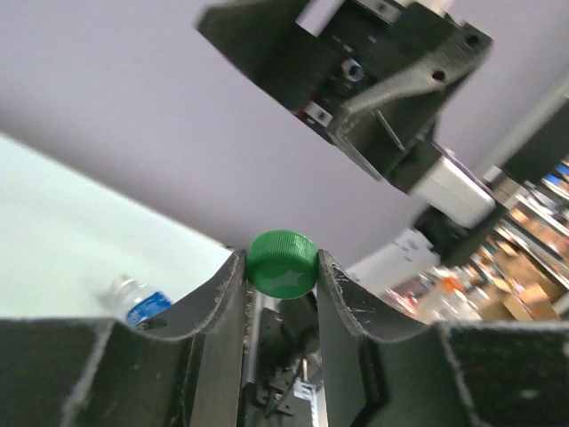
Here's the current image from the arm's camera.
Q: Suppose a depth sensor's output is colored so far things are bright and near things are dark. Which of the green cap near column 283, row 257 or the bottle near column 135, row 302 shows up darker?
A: The green cap
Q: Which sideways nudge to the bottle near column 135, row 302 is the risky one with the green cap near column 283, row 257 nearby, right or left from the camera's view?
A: Right
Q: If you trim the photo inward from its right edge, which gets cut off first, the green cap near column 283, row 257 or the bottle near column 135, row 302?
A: The green cap
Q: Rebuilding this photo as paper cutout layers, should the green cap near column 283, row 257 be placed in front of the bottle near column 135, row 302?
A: Yes
